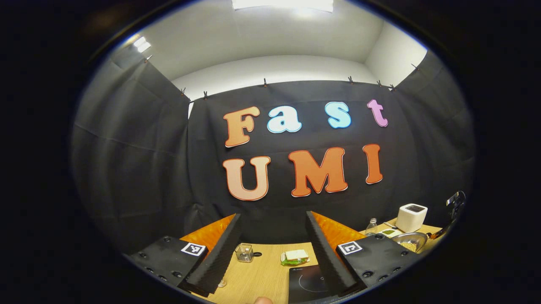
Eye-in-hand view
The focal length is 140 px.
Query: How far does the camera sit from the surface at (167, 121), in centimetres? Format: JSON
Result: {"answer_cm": 62.0}
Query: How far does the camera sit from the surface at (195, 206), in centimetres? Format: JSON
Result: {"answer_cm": 71.7}
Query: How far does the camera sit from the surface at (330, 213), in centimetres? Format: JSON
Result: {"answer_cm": 65.4}
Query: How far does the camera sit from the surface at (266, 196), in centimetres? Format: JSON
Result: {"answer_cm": 71.9}
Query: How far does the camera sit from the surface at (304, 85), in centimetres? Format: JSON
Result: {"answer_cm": 87.6}
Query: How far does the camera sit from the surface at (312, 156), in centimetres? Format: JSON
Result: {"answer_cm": 72.9}
